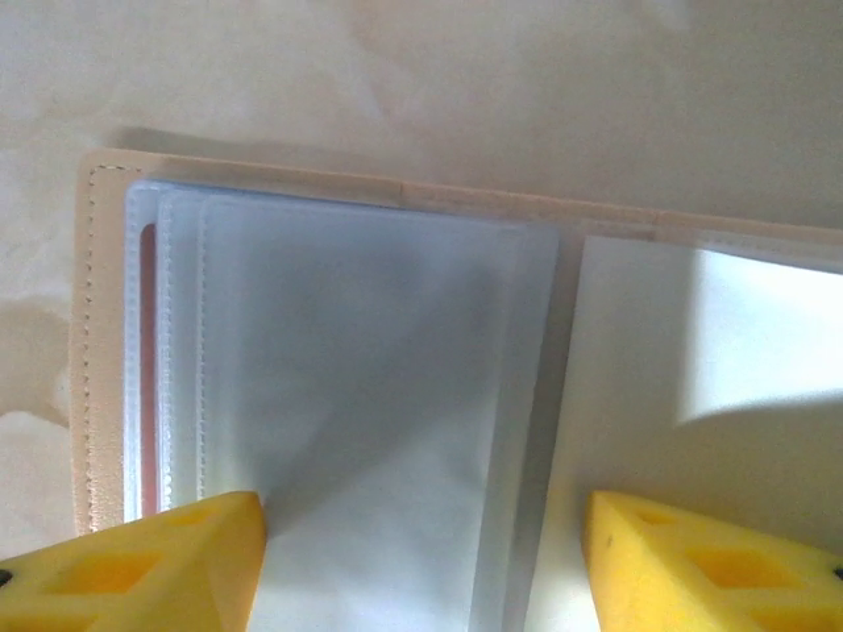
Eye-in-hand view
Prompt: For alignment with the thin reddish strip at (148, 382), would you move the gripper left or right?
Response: Left

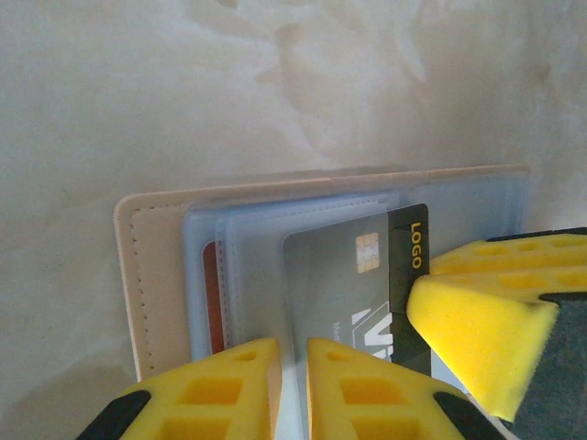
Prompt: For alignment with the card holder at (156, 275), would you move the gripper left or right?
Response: Left

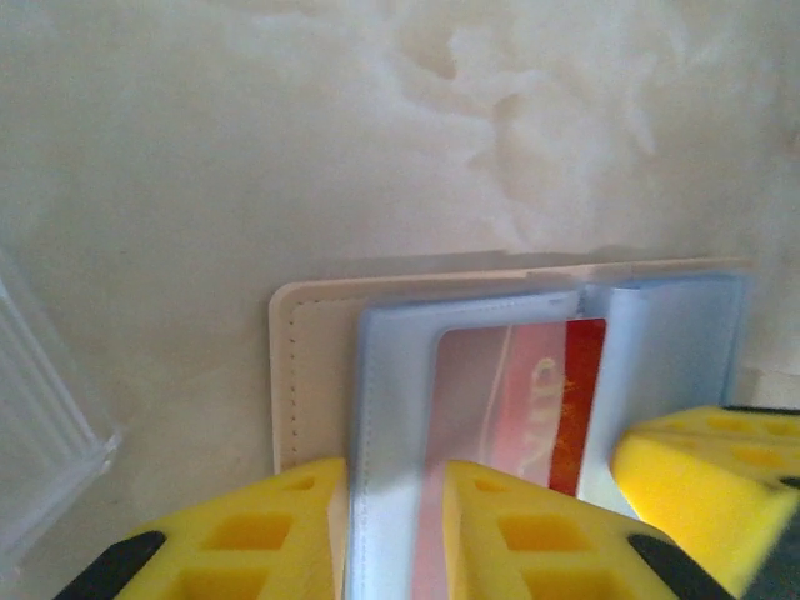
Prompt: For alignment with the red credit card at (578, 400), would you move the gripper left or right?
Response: Right

